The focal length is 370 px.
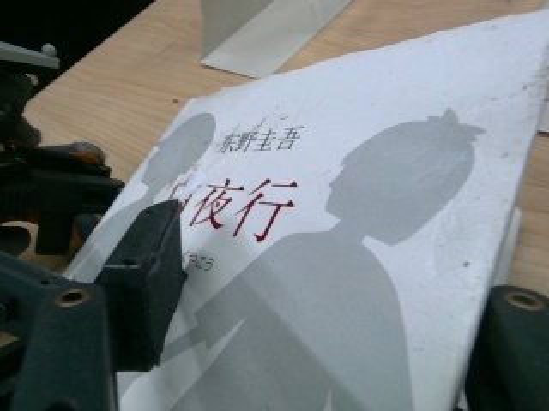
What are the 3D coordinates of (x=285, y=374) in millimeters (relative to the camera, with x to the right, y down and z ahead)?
(2, 34, 76)

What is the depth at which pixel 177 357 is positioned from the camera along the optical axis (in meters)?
0.09

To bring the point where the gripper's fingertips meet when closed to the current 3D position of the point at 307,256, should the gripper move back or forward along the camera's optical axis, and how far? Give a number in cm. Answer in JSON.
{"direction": "back", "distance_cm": 2.4}

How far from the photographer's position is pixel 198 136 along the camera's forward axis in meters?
0.18

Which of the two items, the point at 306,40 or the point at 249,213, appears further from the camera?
the point at 306,40

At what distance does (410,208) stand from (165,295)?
59mm

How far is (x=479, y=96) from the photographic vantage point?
9.0 cm

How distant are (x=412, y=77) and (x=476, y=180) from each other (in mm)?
39

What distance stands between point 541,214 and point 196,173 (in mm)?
139

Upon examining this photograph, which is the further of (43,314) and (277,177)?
(277,177)

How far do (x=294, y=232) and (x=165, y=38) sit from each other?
14.96 inches

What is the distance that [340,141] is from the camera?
10.7 centimetres

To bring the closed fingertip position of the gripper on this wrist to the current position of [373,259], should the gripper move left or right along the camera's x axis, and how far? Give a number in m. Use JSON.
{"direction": "right", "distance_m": 0.023}

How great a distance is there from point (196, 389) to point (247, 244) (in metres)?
0.04

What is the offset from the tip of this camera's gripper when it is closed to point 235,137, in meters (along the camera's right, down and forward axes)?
(-0.015, -0.036, 0.048)

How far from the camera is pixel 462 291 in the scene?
0.07 m

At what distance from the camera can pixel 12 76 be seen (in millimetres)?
170

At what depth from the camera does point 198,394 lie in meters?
0.08

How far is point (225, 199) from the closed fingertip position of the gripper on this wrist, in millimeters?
24

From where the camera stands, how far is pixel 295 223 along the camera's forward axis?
0.10 metres

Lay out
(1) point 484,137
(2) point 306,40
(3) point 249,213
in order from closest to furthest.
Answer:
(1) point 484,137 → (3) point 249,213 → (2) point 306,40

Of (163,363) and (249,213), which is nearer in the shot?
(163,363)

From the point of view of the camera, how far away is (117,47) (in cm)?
43.5

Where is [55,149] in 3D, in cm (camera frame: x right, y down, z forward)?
(-12.3, -3.1, 19.9)

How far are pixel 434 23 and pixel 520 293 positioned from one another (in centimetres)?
23.2

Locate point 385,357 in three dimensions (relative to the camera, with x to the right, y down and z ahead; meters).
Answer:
(0.020, 0.027, 0.069)

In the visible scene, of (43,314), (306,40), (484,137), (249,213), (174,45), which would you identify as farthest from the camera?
(174,45)
